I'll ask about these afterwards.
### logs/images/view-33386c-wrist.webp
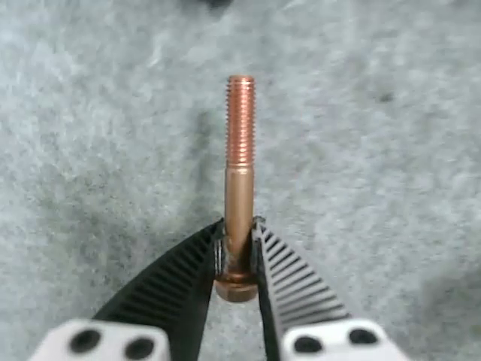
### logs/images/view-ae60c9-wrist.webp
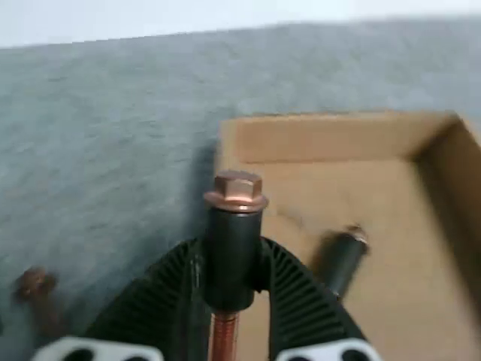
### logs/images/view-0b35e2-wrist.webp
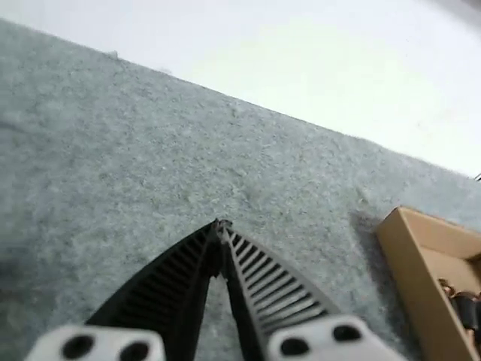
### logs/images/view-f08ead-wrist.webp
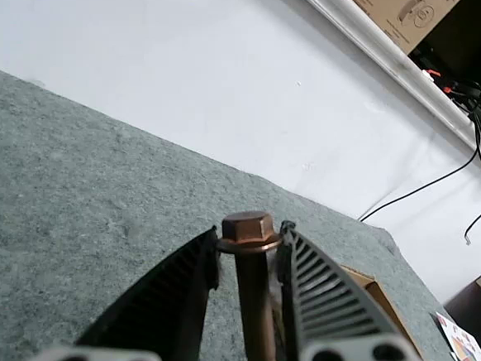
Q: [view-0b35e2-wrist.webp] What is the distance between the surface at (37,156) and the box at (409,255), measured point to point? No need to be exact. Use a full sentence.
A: As the crow flies, the surface at (37,156) to the box at (409,255) is 32 cm.
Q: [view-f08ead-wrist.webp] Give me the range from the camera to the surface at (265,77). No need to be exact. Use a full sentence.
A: The distance from the camera to the surface at (265,77) is 48 cm.
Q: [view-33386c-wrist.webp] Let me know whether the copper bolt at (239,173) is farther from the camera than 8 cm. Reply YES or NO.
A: YES.
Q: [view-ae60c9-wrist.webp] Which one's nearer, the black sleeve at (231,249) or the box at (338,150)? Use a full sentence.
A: Between the black sleeve at (231,249) and the box at (338,150), the one closer to the camera is the black sleeve.
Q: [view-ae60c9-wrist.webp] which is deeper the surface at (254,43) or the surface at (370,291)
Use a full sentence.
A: Of the surface at (254,43) and the surface at (370,291), the one with the larger depth is the surface at (254,43).
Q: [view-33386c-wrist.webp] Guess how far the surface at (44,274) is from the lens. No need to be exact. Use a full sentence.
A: The image puts the surface at (44,274) at a depth of 20 cm.
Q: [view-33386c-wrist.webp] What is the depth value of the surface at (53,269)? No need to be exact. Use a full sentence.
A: The z-distance from the camera to the surface at (53,269) is 20 cm.
